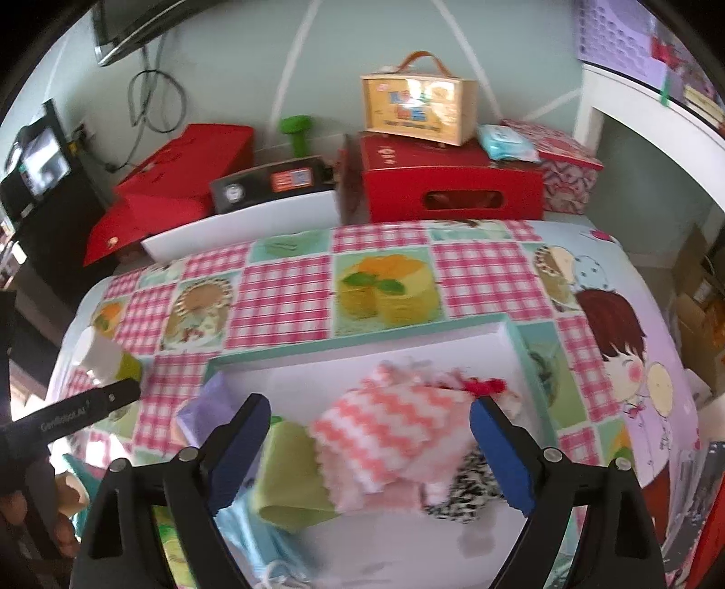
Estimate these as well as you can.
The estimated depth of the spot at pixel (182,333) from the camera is 0.30 m.
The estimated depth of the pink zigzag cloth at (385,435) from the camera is 0.14 m.
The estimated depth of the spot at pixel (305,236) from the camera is 0.36 m.
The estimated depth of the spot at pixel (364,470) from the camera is 0.13 m.
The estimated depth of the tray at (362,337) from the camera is 0.24 m.
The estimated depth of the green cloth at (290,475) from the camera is 0.15 m.
